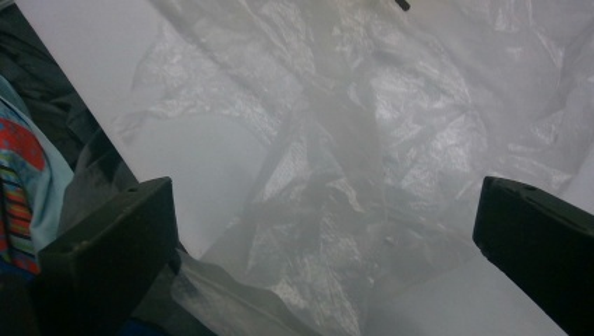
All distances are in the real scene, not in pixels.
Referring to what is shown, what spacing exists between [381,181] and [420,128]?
40 millimetres

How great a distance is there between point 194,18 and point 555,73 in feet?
0.752

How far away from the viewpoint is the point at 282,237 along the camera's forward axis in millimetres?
147

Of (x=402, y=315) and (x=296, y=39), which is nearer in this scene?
(x=402, y=315)

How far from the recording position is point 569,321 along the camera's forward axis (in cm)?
6.7

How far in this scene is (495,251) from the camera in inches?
3.36

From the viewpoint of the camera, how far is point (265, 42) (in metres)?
0.195

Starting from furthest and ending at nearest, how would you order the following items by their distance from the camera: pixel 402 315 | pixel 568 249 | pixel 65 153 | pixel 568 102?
pixel 65 153 → pixel 568 102 → pixel 402 315 → pixel 568 249

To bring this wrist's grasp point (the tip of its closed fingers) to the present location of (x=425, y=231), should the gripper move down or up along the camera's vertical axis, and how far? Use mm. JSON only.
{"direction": "down", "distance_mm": 26}

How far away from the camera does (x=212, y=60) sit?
0.192 m

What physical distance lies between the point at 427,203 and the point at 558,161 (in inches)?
2.97

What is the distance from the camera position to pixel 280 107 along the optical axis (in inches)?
7.03

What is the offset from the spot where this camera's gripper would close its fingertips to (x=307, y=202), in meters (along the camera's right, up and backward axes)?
(-0.003, -0.011, -0.043)

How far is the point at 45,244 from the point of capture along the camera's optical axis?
229 millimetres

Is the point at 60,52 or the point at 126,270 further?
the point at 60,52

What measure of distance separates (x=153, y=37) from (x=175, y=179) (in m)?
0.103

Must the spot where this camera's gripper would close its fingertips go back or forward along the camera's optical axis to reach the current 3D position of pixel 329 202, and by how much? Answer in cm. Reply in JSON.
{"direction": "forward", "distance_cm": 4.0}

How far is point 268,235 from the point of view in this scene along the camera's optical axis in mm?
148

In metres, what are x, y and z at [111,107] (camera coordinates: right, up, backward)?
(-0.112, 0.037, -0.183)

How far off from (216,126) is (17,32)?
272 millimetres

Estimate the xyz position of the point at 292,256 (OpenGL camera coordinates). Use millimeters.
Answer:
(-2, -42, -145)

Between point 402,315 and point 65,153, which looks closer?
point 402,315

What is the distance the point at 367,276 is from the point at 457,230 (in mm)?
52

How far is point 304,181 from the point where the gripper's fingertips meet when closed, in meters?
0.050

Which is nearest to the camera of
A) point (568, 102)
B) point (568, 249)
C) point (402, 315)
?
point (568, 249)

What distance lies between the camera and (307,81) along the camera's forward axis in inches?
7.24

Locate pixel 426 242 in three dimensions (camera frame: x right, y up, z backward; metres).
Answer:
(0.065, -0.038, -0.151)
